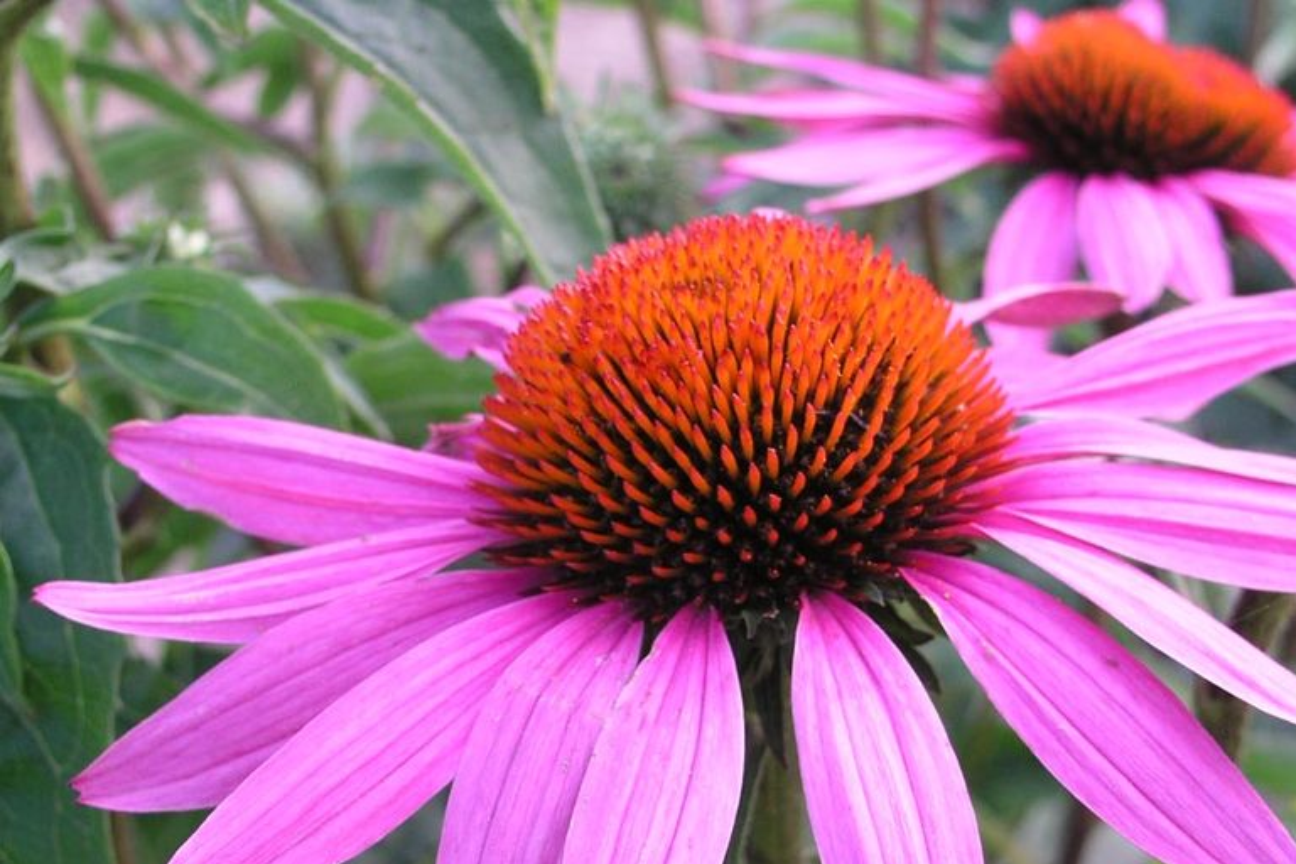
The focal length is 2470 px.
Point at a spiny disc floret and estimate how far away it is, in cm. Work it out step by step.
Location: (736, 424)
Opposite edges: (478, 454), (999, 394)
Size in pixels = sqrt((999 - 478)^2 + (454 - 394)^2) = 524 px
True size: about 3.6 cm
Distance from the camera = focal length * true size / size in pixels = 2470 * 3.6 / 524 = 17.0 cm
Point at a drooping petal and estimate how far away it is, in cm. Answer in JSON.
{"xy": [893, 827], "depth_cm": 14.9}
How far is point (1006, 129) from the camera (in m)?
0.24
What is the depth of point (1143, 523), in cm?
16.3
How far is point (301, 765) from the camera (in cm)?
15.4
